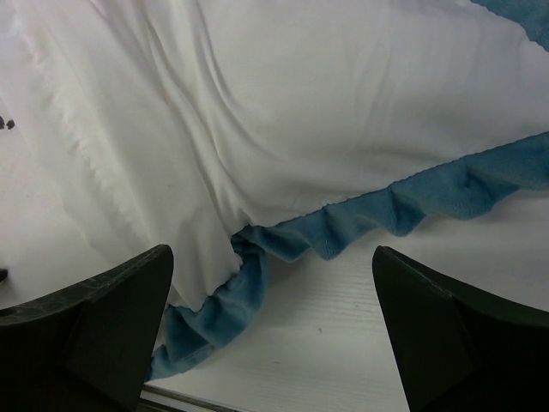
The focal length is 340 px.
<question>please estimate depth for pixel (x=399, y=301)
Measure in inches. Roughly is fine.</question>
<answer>5 in</answer>
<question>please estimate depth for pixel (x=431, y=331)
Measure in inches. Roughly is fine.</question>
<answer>4 in</answer>
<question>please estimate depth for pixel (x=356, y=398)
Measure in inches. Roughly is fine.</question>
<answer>11 in</answer>
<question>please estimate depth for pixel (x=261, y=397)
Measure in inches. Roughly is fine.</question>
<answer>13 in</answer>
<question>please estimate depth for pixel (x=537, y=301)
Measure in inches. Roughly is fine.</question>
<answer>9 in</answer>
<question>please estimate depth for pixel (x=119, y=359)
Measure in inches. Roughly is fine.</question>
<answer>4 in</answer>
